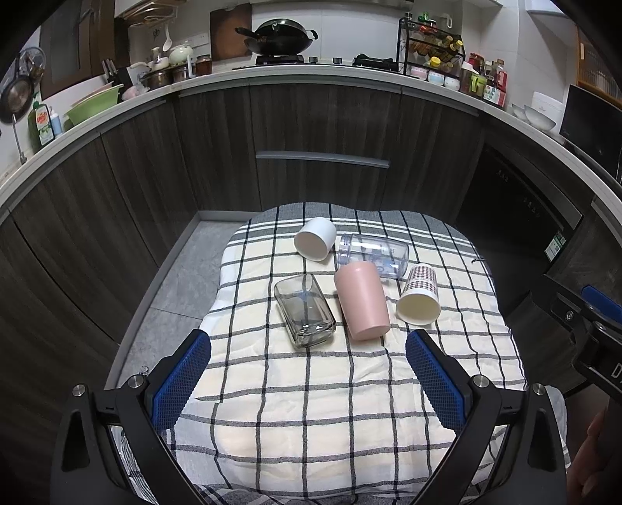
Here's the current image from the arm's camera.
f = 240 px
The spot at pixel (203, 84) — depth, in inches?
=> 28.5 inches
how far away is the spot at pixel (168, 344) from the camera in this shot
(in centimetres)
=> 81.5 centimetres
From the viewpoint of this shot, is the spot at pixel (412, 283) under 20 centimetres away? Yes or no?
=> no
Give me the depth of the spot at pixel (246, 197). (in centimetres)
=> 117.8 centimetres
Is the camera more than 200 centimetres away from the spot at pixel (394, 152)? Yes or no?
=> no
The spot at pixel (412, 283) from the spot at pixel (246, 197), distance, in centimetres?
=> 102.3 centimetres
